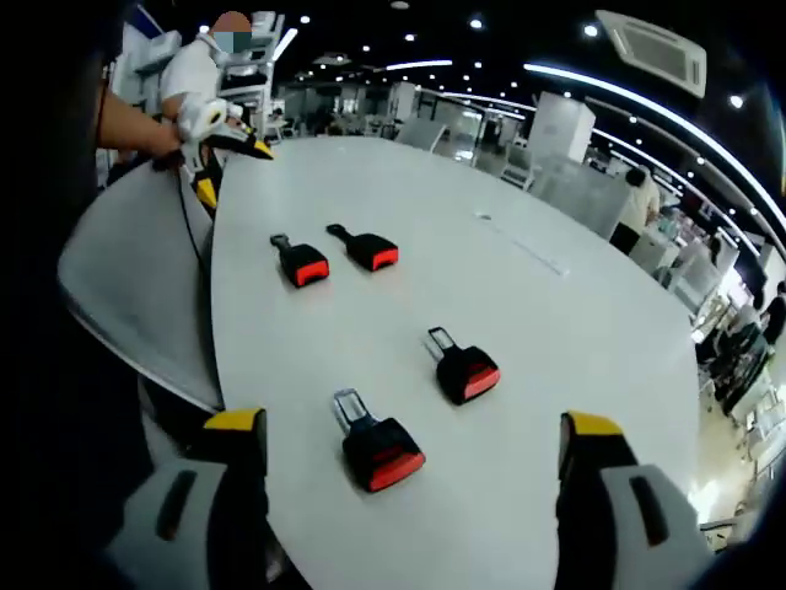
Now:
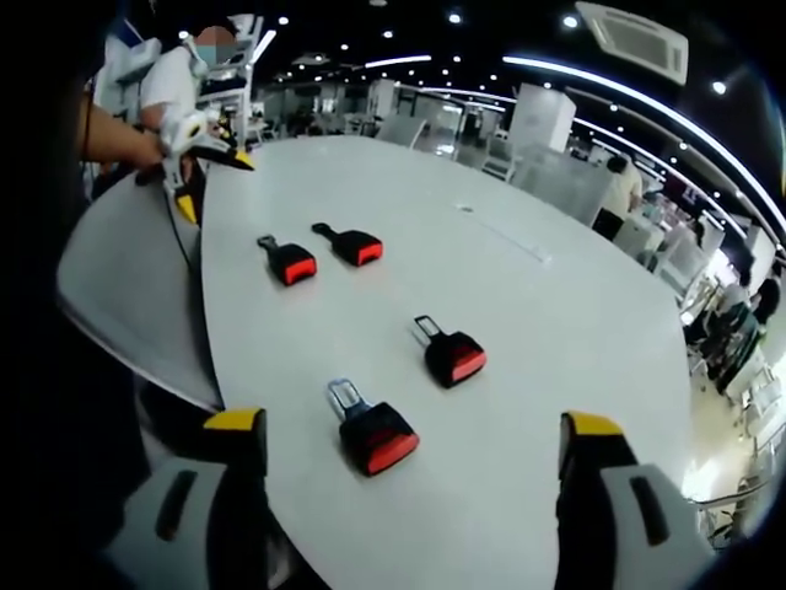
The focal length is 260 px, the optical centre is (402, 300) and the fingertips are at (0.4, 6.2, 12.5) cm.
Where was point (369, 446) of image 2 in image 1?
[373, 462]
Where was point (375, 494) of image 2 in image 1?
[376, 510]
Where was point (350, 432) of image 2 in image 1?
[354, 446]
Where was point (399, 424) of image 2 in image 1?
[406, 442]
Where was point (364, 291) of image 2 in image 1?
[377, 298]
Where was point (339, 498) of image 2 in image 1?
[340, 512]
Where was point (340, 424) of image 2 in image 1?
[344, 438]
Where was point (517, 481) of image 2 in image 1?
[523, 502]
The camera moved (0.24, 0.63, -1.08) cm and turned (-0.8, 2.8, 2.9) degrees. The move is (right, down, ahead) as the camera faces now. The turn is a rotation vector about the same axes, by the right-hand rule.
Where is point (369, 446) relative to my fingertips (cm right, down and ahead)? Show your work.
Same point in image 1: (373, 462)
Lens distortion: too large to triangulate
Depth ~ 16.5 cm
Right of the camera ~ -2.3 cm
Down from the camera ~ 10.5 cm
From the fingertips = (right, down, depth) - fingertips = (-2.3, 10.5, 16.5) - (0.4, 6.2, 12.5) = (-2.7, 4.3, 4.0) cm
Between the fingers? no
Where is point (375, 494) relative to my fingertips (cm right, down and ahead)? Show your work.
Same point in image 1: (376, 510)
Lens distortion: too large to triangulate
Depth ~ 15.4 cm
Right of the camera ~ -2.0 cm
Down from the camera ~ 14.5 cm
From the fingertips = (right, down, depth) - fingertips = (-2.0, 14.5, 15.4) - (0.4, 6.2, 12.5) = (-2.4, 8.3, 2.9) cm
Between the fingers? no
